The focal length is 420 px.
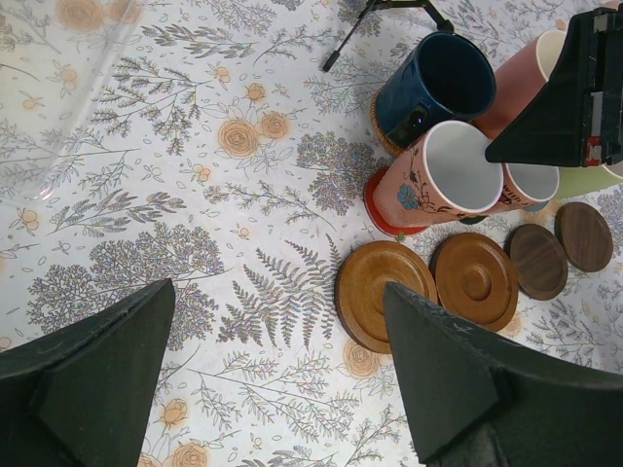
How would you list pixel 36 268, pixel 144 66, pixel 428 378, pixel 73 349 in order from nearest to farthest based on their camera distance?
pixel 73 349 < pixel 428 378 < pixel 36 268 < pixel 144 66

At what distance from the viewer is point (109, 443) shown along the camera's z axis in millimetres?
90

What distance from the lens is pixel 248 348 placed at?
1.170 ft

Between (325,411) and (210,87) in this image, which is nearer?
(325,411)

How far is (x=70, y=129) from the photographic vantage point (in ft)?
1.123

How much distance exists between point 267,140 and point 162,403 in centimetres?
25.4

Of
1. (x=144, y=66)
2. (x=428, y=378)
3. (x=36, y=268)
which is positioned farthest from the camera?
(x=144, y=66)

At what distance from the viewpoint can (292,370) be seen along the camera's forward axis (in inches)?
14.46

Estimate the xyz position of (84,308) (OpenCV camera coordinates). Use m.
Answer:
(-0.179, 0.059, 0.316)

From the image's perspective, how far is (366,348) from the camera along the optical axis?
0.399 meters

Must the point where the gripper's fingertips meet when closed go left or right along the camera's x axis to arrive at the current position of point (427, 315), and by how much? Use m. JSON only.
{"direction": "right", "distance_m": 0.042}

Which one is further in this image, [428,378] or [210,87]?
[210,87]

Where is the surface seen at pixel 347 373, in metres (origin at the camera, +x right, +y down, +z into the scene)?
(0.032, 0.128, 0.386)

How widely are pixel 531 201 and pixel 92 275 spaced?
0.392 metres

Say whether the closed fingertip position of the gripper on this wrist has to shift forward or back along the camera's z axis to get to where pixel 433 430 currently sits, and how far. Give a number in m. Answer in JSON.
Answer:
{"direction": "back", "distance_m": 0.047}

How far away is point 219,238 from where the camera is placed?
370mm

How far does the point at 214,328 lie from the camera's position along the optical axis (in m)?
0.350

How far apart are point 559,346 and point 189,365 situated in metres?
0.412

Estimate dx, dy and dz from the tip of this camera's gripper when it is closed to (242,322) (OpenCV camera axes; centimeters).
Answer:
(-4.8, 5.7, 21.2)

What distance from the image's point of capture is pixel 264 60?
432mm

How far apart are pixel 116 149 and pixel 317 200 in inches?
7.53

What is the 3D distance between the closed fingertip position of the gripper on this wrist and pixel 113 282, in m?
0.234

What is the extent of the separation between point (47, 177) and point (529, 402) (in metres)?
0.369

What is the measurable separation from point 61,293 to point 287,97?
0.916 ft

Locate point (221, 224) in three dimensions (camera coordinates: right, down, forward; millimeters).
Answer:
(-82, -8, 374)

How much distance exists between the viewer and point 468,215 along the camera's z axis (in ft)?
1.153

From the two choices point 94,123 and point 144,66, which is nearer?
point 94,123
